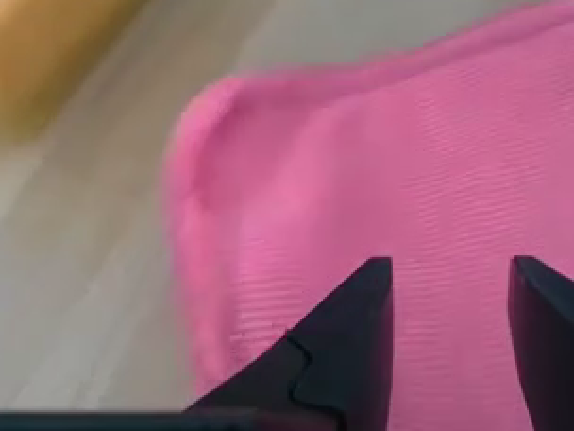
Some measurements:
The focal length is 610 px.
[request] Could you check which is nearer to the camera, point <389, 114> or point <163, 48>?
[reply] Point <389, 114>
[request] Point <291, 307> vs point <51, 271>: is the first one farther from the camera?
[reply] No
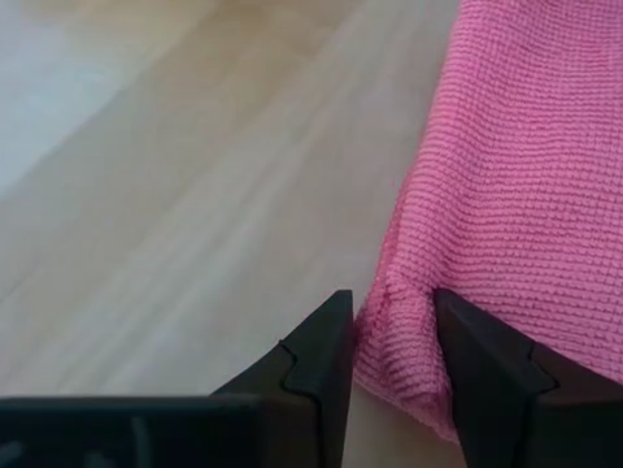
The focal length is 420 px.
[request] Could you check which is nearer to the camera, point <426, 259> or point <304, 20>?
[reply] Point <426, 259>
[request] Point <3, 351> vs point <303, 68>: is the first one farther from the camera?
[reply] No
